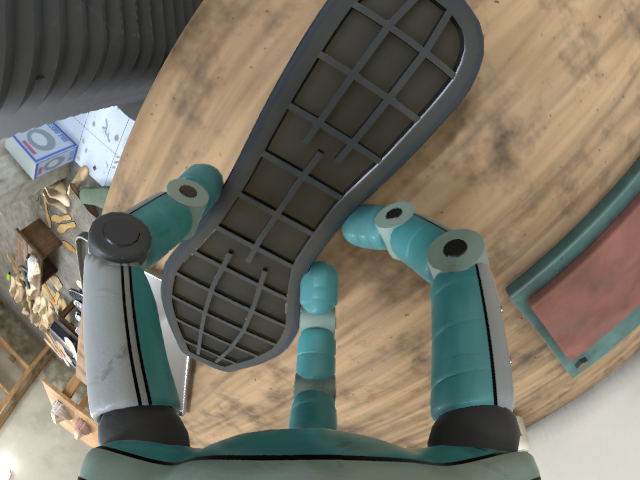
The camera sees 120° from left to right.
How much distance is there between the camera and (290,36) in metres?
0.151

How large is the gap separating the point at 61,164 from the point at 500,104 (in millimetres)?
1676

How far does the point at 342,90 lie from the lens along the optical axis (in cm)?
9.4

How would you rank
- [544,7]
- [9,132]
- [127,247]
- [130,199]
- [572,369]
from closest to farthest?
1. [127,247]
2. [544,7]
3. [130,199]
4. [572,369]
5. [9,132]

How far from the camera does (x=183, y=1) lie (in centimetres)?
46.2

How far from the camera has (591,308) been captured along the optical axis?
18.7 centimetres

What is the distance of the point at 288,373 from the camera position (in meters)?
0.299

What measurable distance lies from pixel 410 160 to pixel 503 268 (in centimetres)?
11.6

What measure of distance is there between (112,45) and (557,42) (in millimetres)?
519

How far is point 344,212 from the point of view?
0.121 meters

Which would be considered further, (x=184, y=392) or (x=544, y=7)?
(x=184, y=392)

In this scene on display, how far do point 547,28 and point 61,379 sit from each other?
4090 millimetres

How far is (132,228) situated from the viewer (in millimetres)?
70

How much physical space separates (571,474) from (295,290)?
46.7cm

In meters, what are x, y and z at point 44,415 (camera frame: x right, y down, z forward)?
(-2.889, 1.840, 1.877)

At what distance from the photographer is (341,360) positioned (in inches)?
10.94

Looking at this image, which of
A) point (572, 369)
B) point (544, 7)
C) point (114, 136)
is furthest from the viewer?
point (114, 136)

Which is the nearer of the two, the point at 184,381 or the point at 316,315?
the point at 316,315

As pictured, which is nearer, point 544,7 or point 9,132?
point 544,7

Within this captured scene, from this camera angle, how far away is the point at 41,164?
0.926m

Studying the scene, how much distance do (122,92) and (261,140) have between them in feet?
1.899

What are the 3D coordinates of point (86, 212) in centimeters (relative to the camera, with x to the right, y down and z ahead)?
(-127.2, -15.0, 132.2)

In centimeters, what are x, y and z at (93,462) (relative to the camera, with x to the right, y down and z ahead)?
(-3.4, 3.4, 2.8)
